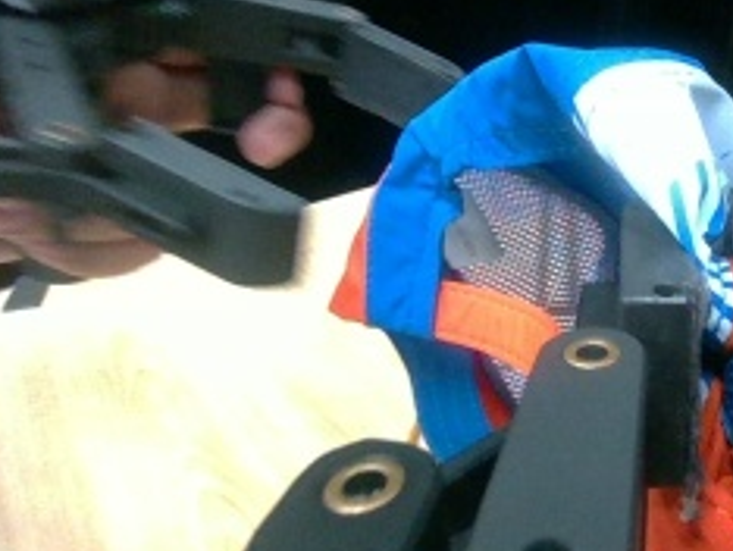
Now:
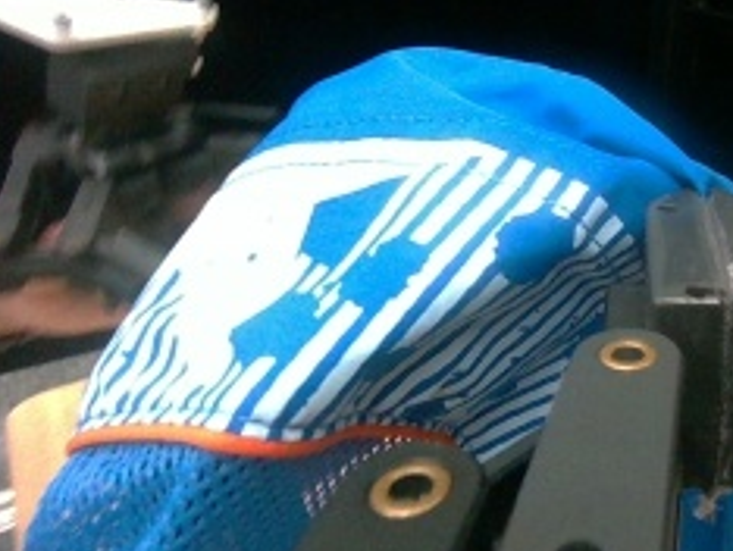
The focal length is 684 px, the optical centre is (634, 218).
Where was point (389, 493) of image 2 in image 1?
on the gripper
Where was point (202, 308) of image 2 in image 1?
moved
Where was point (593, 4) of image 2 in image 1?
out of view
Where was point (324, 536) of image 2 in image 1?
on the gripper
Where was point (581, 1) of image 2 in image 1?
out of view
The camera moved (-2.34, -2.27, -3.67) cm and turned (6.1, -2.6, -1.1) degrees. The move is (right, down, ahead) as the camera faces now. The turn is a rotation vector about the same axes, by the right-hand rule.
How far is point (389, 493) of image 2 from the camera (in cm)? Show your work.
Same point in image 1: it moves with the camera, so can't triangulate
Depth: about 5.9 cm
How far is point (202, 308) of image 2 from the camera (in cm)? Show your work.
Same point in image 1: it moved, so can't triangulate
Depth: about 10.9 cm
